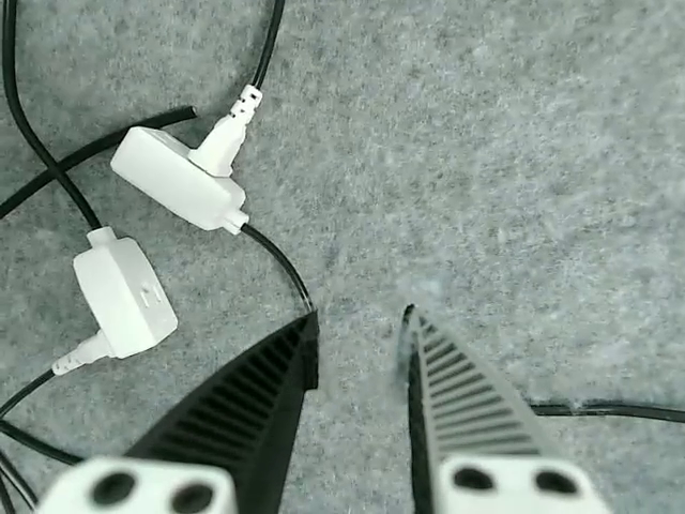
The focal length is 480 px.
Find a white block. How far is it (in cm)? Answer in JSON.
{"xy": [124, 297], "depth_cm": 20.3}
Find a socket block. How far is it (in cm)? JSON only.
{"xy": [177, 180], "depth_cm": 18.8}
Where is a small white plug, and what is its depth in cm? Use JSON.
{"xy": [227, 131], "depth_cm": 19.1}
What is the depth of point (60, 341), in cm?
24.3
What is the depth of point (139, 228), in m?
0.22
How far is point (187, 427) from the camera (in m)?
0.09
